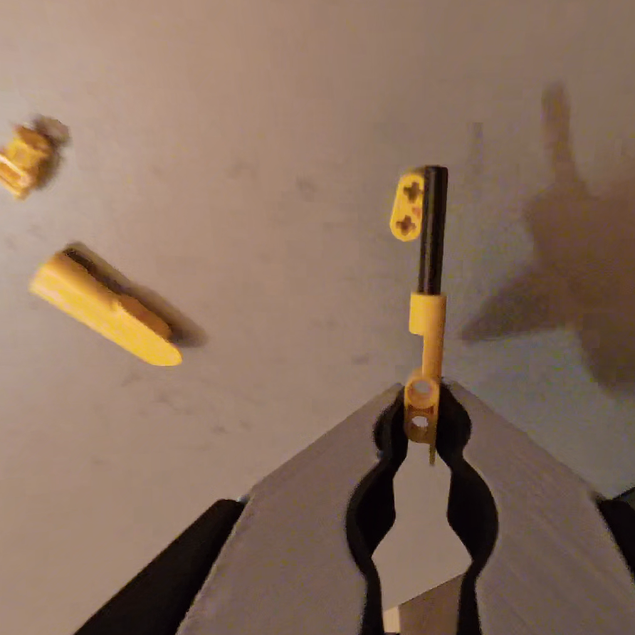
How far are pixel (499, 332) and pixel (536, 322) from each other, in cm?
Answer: Best guess: 1.1 cm.
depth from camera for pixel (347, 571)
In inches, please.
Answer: It's about 3.0 in away.
